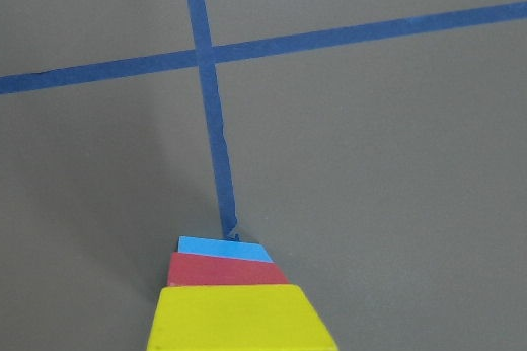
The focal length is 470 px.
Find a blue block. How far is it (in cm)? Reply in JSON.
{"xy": [237, 250], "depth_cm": 25.9}
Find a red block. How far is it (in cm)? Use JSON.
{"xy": [190, 269], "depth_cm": 20.8}
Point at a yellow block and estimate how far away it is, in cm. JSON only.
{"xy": [255, 333], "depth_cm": 13.8}
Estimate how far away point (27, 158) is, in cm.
27.1
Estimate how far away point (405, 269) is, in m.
0.282
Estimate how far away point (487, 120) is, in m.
0.282
